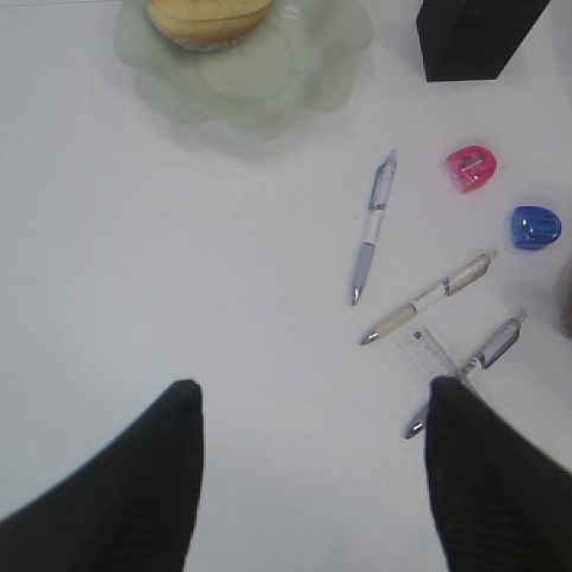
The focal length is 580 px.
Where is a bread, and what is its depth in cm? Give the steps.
Position in the image: (201, 24)
Endpoints: (155, 25), (256, 25)
Apparent size = 256 - 155 = 101 px
True size ≈ 9.0 cm
Distance = focal length * true size / apparent size = 580 * 9.0 / 101 = 51.7 cm
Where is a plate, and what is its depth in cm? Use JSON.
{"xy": [297, 64], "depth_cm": 55.0}
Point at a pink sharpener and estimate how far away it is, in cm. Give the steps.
Position in the image: (472, 166)
Endpoints: (452, 177), (493, 156)
Apparent size = sqrt((493 - 452)^2 + (177 - 156)^2) = 46 px
True size ≈ 4.0 cm
Distance = focal length * true size / apparent size = 580 * 4.0 / 46 = 50.4 cm
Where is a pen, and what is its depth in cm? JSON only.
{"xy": [468, 273], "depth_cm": 50.5}
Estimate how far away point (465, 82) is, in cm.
56.6
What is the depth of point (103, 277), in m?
0.48
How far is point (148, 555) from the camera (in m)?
0.08
